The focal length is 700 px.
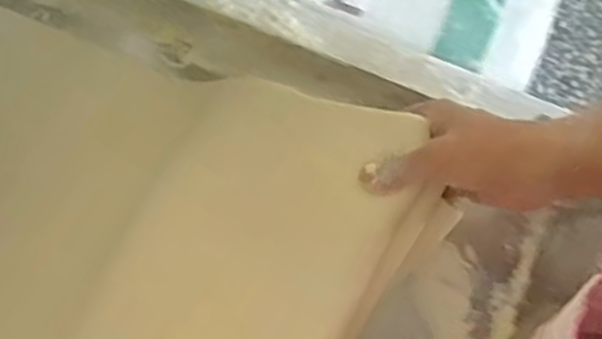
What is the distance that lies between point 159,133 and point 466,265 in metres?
0.273

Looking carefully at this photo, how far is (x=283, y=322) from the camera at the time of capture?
0.469 m

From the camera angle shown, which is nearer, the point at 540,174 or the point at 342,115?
the point at 540,174

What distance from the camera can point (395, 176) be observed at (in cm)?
46.7

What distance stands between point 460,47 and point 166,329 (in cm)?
32.2

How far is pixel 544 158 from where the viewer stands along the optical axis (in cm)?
43.0

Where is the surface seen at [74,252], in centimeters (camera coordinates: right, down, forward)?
(-15.6, 5.7, 46.2)

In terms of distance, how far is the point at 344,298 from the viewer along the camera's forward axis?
0.473 metres

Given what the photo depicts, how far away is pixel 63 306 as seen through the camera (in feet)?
1.475

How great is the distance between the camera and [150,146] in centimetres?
48.3

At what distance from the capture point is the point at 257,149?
19.24 inches

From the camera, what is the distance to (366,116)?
0.494 metres

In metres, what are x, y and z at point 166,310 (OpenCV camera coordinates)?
(-0.092, 0.096, 0.465)

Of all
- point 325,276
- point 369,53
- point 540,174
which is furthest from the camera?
point 369,53

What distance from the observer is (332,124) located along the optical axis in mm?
495

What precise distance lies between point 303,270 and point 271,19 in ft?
0.691

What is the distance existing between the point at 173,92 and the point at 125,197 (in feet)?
0.275

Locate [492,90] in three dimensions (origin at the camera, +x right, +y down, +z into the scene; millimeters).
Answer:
(146, -60, 564)

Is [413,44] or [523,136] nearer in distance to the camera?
[523,136]

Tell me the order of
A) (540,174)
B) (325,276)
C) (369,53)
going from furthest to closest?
(369,53), (325,276), (540,174)

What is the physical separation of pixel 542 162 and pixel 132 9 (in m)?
0.379

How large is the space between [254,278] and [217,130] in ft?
0.354

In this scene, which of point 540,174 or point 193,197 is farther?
point 193,197
